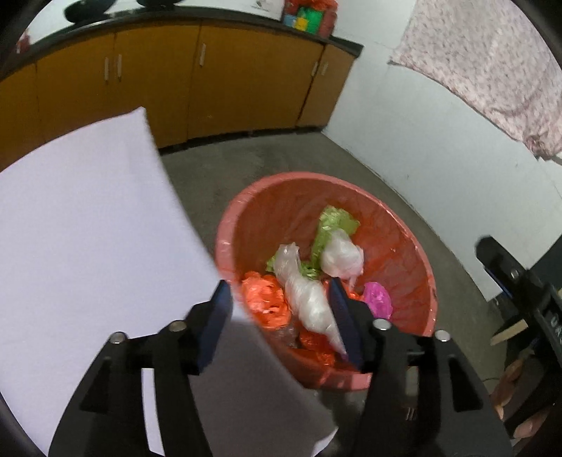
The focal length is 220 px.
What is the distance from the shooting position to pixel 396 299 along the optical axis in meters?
0.284

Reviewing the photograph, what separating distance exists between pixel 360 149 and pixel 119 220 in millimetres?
1644

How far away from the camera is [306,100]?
50.18 inches

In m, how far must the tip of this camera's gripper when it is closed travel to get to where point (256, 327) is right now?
0.034

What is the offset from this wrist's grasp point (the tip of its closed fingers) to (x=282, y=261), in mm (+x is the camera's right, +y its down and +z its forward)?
(3, 8, 150)

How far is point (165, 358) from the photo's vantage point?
54mm

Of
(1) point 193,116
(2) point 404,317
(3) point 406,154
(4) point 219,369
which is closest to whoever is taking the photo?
(4) point 219,369

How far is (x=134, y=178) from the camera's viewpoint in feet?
0.624

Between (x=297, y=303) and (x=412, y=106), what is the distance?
146.1cm

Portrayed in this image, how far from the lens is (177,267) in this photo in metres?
0.144

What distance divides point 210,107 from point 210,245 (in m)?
0.721

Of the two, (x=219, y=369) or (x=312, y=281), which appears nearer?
(x=219, y=369)

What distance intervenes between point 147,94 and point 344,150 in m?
1.415

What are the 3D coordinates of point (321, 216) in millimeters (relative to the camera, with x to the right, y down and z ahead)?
(62, -19, 330)

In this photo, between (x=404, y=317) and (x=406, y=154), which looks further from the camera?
(x=406, y=154)

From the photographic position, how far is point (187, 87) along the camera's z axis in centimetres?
77.1

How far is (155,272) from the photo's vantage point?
138 millimetres

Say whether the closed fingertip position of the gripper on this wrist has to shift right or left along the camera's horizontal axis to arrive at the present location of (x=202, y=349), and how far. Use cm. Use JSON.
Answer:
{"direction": "left", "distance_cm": 2.9}

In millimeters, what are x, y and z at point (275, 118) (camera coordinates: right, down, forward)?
(-34, -709, 1259)

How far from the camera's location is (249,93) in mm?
1009

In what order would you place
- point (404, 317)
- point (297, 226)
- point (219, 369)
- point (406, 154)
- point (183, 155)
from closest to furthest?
point (219, 369) → point (404, 317) → point (297, 226) → point (183, 155) → point (406, 154)

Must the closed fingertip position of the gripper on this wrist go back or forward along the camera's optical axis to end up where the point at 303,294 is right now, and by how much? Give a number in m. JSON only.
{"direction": "forward", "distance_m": 0.113}

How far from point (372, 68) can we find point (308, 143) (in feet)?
2.539

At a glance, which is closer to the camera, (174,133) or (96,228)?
(96,228)

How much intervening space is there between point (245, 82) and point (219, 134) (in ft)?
1.172

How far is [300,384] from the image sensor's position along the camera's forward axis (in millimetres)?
112

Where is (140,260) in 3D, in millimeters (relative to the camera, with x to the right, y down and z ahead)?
(-109, 25, 141)
